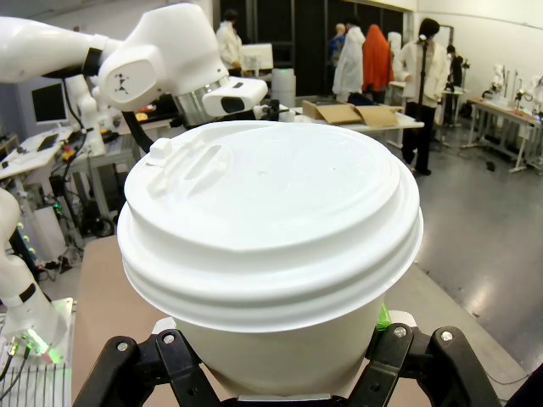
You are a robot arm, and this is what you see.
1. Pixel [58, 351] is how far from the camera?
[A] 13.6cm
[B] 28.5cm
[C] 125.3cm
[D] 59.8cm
[D]
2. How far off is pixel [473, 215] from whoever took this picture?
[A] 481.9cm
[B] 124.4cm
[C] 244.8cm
[C]
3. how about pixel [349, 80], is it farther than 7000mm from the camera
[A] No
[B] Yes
[A]
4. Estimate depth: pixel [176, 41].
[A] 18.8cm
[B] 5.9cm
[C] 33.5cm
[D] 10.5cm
[C]
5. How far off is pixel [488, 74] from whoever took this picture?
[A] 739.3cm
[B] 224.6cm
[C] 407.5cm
[C]
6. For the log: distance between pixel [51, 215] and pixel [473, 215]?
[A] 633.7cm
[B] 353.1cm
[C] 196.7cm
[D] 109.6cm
[B]
